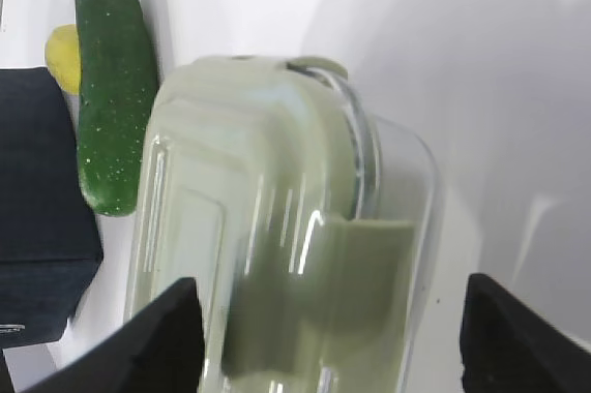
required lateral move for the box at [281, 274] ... Left.
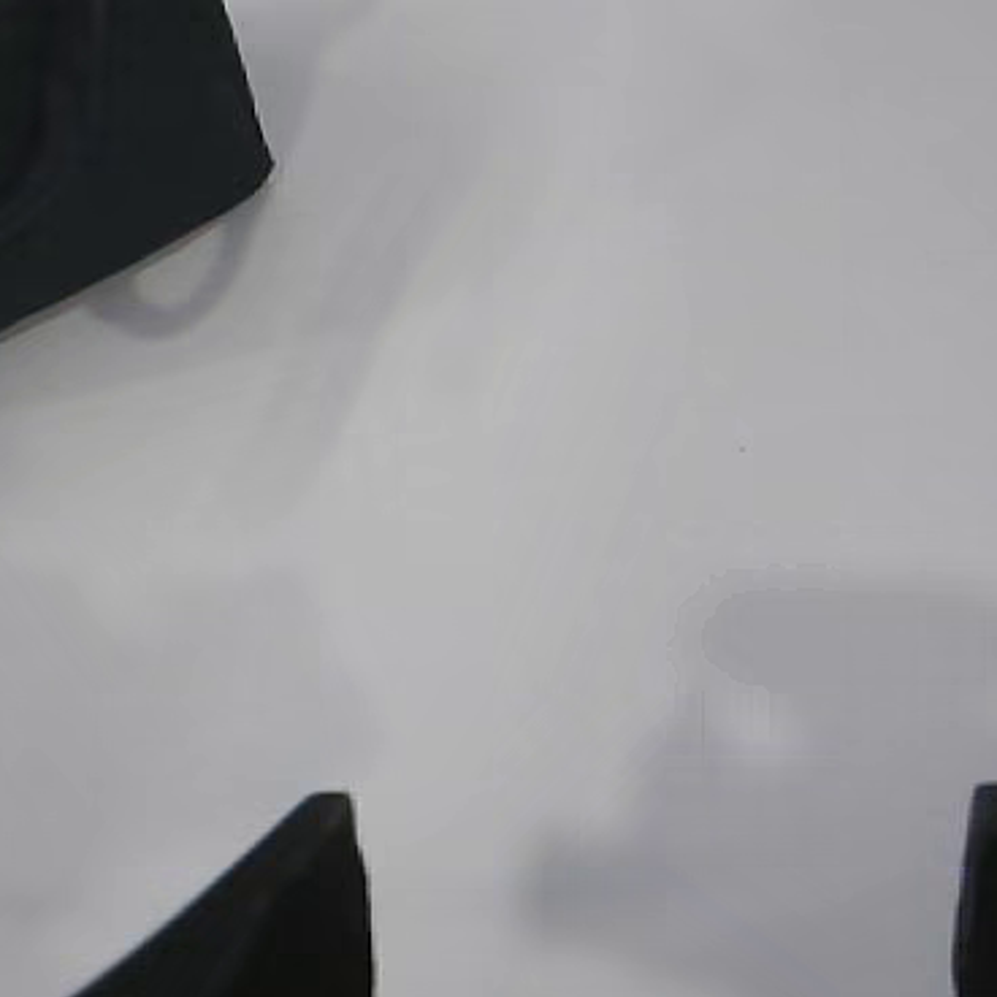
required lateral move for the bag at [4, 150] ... Left.
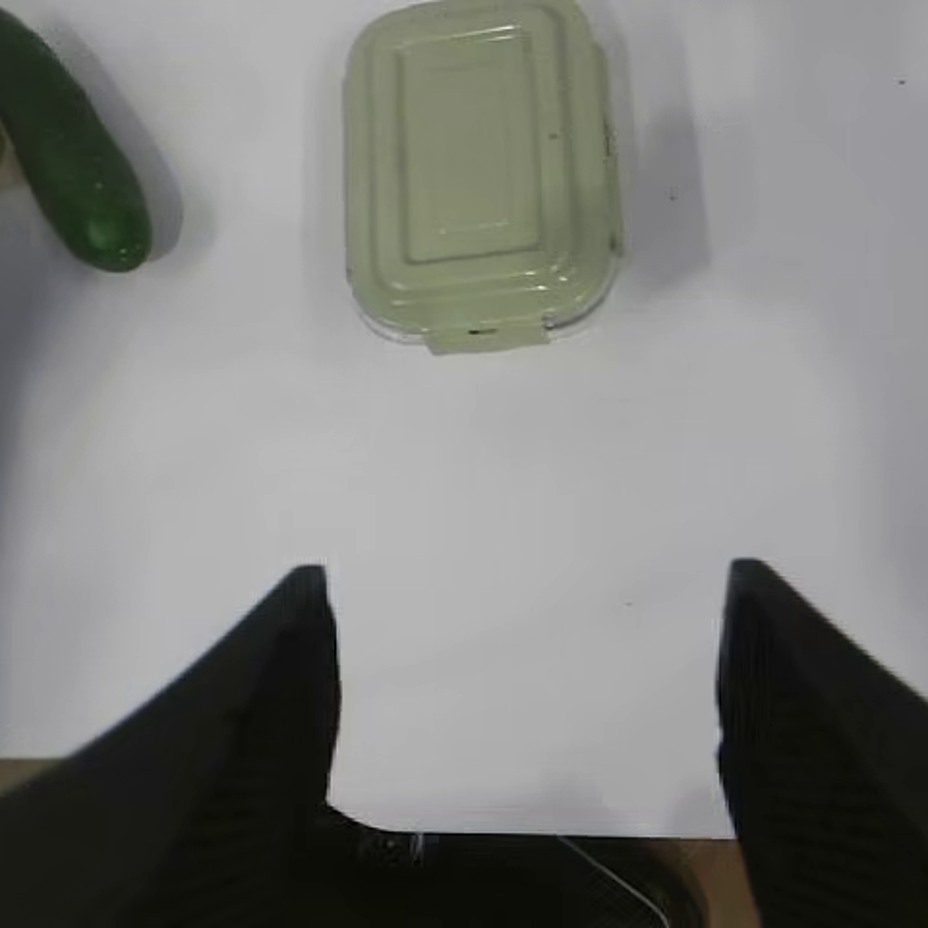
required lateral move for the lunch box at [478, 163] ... Left.
